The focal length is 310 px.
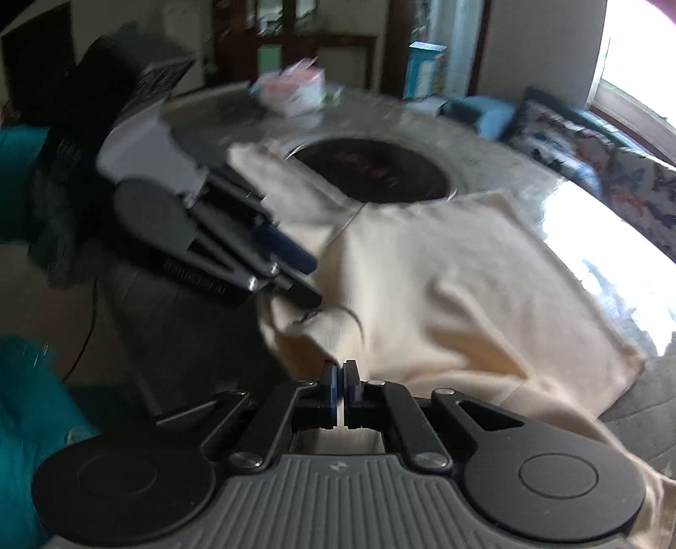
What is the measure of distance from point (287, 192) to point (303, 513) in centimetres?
34.0

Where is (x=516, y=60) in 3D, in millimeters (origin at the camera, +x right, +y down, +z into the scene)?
(1127, -1474, 1329)

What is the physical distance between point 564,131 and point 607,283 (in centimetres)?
160.0

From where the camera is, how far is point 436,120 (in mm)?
577

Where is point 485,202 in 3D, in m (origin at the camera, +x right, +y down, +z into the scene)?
(0.184, -0.113, 0.350)

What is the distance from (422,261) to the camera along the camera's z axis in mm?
271

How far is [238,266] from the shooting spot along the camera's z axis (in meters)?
0.17

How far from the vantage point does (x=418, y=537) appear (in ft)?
0.13

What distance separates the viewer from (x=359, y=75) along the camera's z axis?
2178mm

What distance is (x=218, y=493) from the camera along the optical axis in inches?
1.86

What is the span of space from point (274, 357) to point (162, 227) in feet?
0.38

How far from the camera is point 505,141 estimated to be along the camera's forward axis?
1.38 m

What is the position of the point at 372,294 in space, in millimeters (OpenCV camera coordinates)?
(26, 1, 234)

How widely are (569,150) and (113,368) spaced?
1.95 metres

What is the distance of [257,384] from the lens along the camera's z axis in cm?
19.6

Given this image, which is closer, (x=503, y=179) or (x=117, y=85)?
(x=117, y=85)

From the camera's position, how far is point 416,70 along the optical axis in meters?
2.54

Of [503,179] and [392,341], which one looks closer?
[392,341]

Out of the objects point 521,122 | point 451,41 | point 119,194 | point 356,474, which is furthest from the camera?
point 451,41

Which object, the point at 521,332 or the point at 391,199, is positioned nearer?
the point at 521,332

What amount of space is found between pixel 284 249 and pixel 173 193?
88 millimetres

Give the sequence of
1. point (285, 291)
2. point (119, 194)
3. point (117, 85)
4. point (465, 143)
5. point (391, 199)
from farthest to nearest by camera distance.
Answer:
1. point (465, 143)
2. point (391, 199)
3. point (285, 291)
4. point (119, 194)
5. point (117, 85)

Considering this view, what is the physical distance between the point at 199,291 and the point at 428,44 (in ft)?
12.98
